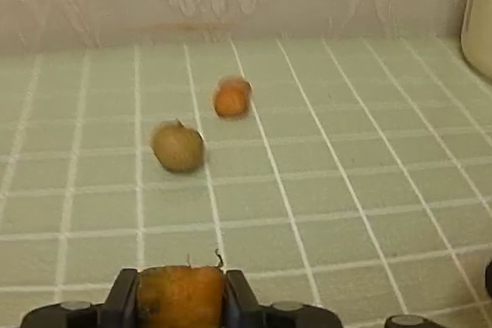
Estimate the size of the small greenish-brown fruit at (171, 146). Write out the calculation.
Actual size ≈ 2.8 cm
Edges: (152, 146), (204, 146)
Apparent size = 204 - 152 = 52 px
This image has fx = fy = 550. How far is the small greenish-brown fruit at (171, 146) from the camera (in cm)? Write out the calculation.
Depth = focal length * actual size / apparent size = 550 * 2.8 / 52 = 29.6 cm
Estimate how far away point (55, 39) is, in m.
0.449
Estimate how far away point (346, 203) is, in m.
0.278
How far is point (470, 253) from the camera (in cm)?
24.4
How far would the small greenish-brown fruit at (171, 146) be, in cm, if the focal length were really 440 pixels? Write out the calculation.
Depth = focal length * actual size / apparent size = 440 * 2.8 / 52 = 23.7 cm
